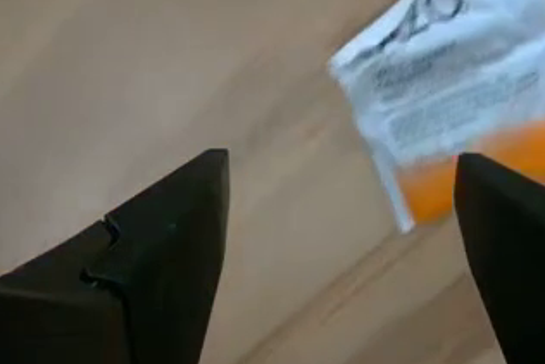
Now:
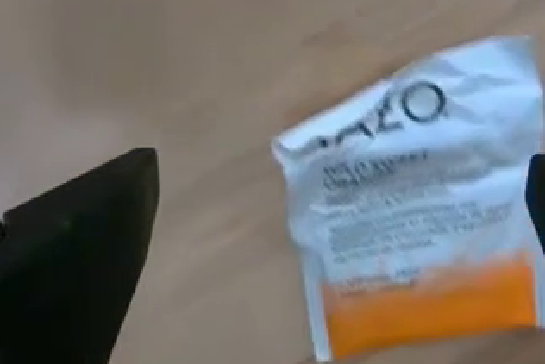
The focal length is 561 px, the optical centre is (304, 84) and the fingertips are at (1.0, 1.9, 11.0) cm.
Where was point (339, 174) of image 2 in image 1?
[387, 76]
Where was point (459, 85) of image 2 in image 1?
out of view
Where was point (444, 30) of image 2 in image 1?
out of view
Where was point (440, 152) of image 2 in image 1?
[467, 41]
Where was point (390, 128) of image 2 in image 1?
[420, 30]
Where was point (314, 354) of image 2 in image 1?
[399, 225]
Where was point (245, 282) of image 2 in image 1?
[331, 178]
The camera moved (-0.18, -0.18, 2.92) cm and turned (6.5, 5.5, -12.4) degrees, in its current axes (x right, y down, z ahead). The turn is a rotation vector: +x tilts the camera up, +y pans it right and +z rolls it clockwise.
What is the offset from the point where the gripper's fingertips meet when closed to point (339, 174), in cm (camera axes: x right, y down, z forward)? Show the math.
Match in image 1: (387, 76)
Lens distortion: small
Corrected for the turn = (387, 76) rotated by (-6.5, -5.5, 12.4) degrees = (326, 151)
Shift in y = 151 - 174 = -23 px
Pixels from centre = 151 - 84 = 67 px
Depth = (focal length * move down - pixels from centre * move ahead) / shift = (561 * (-0.18) - 67 * 2.92) / (-23) = (-100.98 - 195.64) / (-23) = -296.62 / (-23) = 12.9 cm
Right of the camera = (x - centre x) * depth / focal length = (339 - 304) * 12.9 / 561 = 0.8 cm
Down from the camera = (y - centre y) * depth / focal length = (174 - 84) * 12.9 / 561 = 2.1 cm
From the fingertips = (right, down, depth) - fingertips = (0.8, 2.1, 12.9) - (1.0, 1.9, 11.0) = (-0.2, 0.2, 1.9) cm
Would the fingertips close on that exact spot? no
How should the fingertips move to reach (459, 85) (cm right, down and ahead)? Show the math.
Match in image 1: out of view, so can't triangulate
Estimated depth ~ 13.0 cm
Right of the camera = (x - centre x) * depth / focal length = (459 - 304) * 13.0 / 561 = 3.6 cm
Down from the camera = (y - centre y) * depth / focal length = (85 - 84) * 13.0 / 561 = 0.0 cm
From the fingertips = (right, down, depth) - fingertips = (3.6, 0.0, 13.0) - (1.0, 1.9, 11.0) = (2.6, -1.9, 2.0) cm
Would the fingertips close on that exact spot? no
